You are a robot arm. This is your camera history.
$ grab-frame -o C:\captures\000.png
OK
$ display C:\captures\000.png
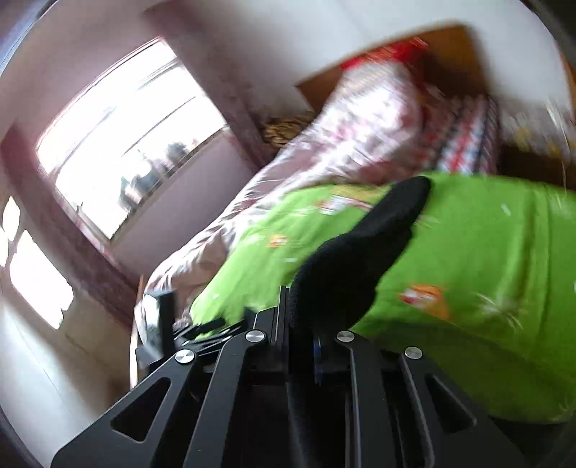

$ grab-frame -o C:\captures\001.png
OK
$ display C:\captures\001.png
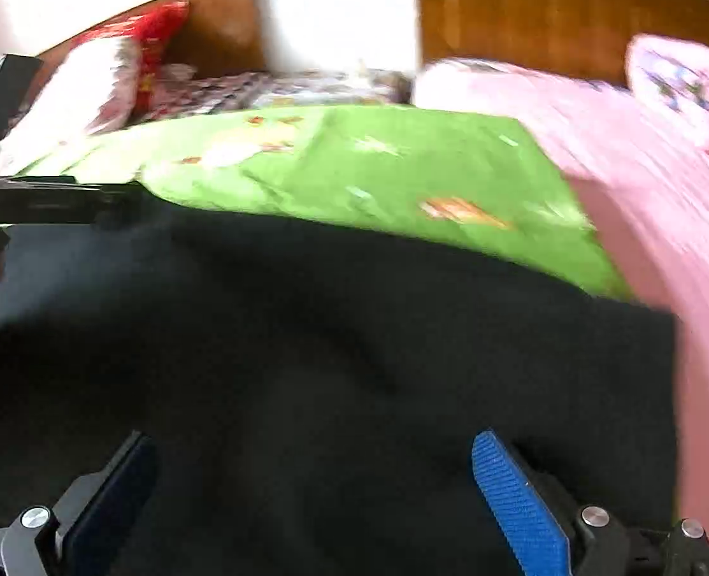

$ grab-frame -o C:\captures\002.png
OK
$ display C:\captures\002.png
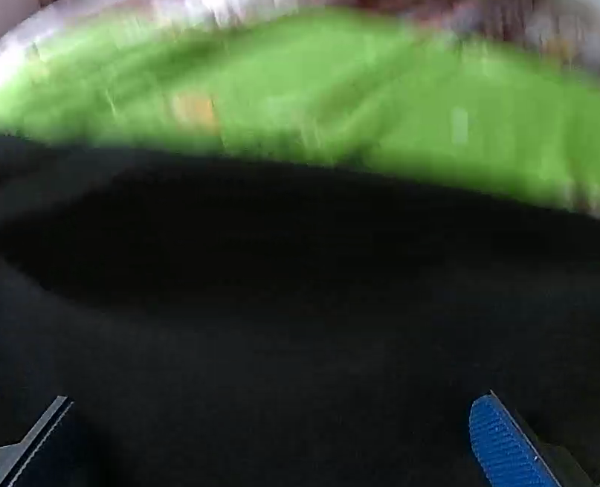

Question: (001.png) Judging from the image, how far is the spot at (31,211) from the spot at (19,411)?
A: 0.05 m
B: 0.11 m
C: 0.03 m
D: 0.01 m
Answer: B

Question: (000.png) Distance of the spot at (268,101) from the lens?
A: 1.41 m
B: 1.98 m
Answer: B

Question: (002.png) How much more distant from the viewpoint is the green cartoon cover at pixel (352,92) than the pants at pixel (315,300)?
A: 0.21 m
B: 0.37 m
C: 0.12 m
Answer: A

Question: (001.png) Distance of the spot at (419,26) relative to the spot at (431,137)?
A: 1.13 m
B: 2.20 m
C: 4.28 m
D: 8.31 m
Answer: A

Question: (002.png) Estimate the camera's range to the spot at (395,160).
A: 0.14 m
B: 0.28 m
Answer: B

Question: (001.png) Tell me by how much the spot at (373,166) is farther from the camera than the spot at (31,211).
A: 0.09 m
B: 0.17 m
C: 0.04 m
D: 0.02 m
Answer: B

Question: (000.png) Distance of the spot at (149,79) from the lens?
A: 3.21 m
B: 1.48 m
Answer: B

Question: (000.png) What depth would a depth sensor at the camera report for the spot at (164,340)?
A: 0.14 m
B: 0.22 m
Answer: B

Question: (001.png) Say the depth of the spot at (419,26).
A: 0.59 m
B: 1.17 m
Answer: B

